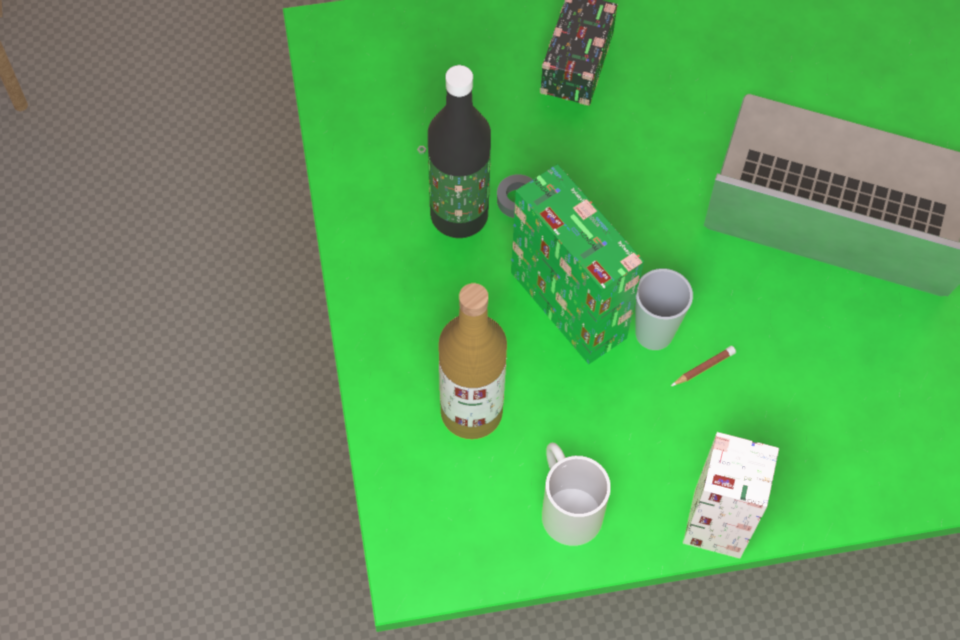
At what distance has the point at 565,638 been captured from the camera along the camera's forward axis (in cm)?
268.6

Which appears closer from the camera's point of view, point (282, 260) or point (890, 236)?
point (890, 236)

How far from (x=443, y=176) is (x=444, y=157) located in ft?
0.144

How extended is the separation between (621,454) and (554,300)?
0.203 m

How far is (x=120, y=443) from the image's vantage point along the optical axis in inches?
111.67

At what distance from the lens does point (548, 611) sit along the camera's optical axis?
8.879ft

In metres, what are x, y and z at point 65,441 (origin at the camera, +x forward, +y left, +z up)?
(2.837, 0.752, -0.220)

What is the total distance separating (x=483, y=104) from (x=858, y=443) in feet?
2.180

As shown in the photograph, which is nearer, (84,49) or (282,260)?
(282,260)

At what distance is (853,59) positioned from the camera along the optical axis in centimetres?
213.9

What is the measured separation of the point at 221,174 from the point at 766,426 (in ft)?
5.028

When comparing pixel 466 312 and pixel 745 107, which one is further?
pixel 745 107

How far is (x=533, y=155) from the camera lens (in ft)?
6.771

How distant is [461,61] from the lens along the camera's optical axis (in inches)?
83.85

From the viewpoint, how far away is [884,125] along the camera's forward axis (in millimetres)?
2091

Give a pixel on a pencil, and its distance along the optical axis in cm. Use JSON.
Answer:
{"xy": [706, 365], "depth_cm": 191.9}

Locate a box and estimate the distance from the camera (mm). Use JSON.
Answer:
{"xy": [574, 263], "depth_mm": 1776}

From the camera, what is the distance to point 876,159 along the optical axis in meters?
2.053

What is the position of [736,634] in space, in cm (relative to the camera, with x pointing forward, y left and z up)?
(269.2, -44.2, -54.1)
